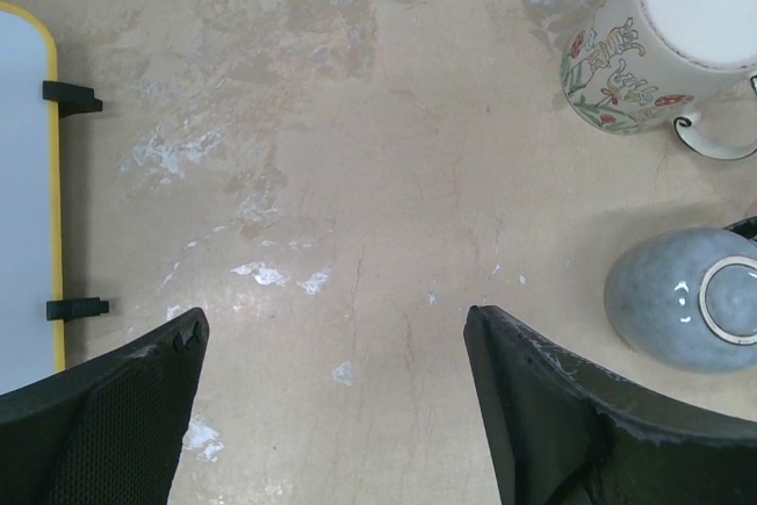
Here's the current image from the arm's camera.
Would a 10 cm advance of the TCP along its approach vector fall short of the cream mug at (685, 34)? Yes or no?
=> yes
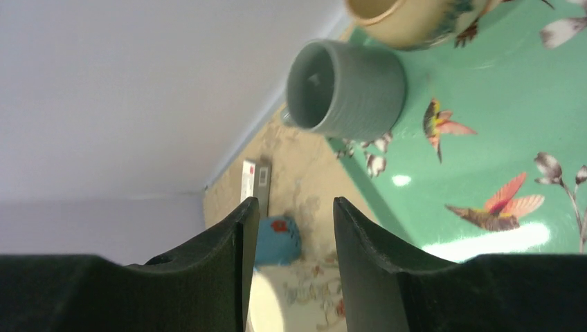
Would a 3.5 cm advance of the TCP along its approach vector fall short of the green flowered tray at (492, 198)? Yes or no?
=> yes
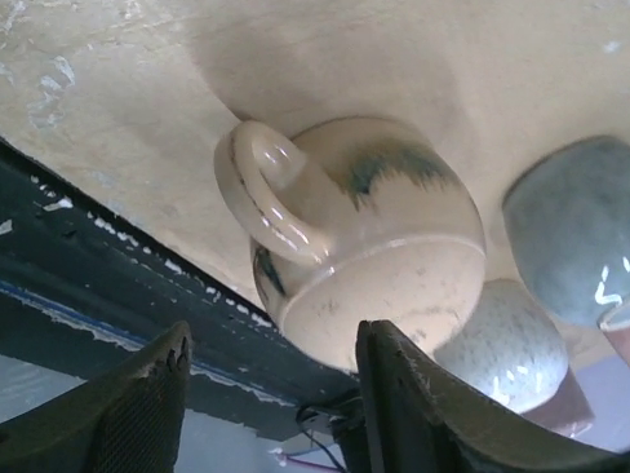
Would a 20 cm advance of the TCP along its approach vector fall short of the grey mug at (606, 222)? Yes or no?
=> no
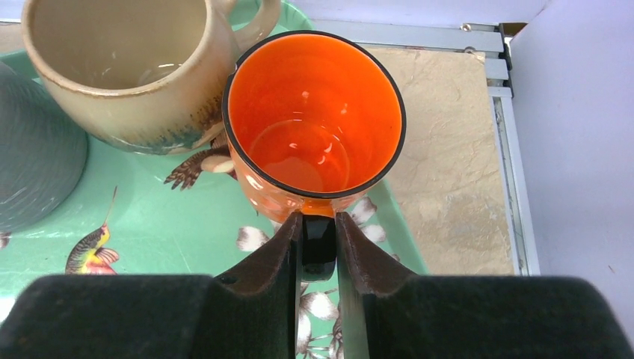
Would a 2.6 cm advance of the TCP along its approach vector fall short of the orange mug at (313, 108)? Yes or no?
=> yes
